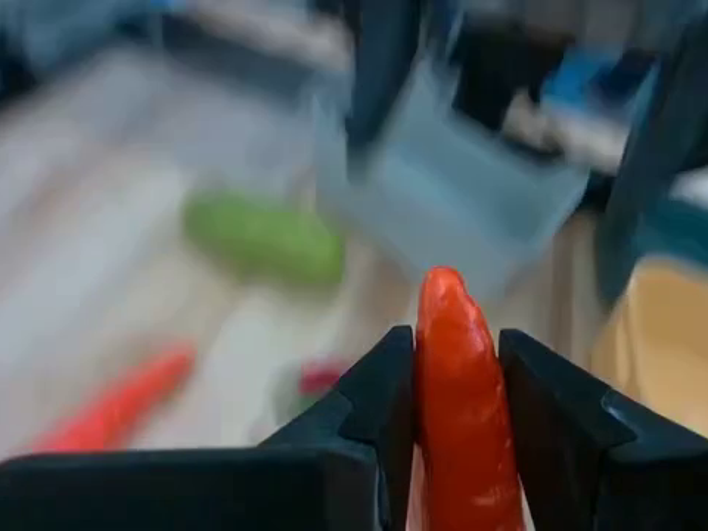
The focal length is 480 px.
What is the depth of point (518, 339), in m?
0.098
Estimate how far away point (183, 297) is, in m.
0.325
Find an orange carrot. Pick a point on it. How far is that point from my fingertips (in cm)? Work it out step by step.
Where the fingertips would meet: at (459, 354), depth ≈ 11.0 cm
Orange carrot: at (96, 429), depth ≈ 23.8 cm
Forward = object depth - fingertip depth = 23.8 - 11.0 = 12.8 cm
Right of the fingertips ≈ -17.0 cm
Down from the fingertips ≈ 6.1 cm
Total distance = sqrt(forward^2 + right^2 + down^2) = sqrt(12.8^2 + (-17.0)^2 + 6.1^2) = 22.1 cm
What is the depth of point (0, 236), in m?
0.323
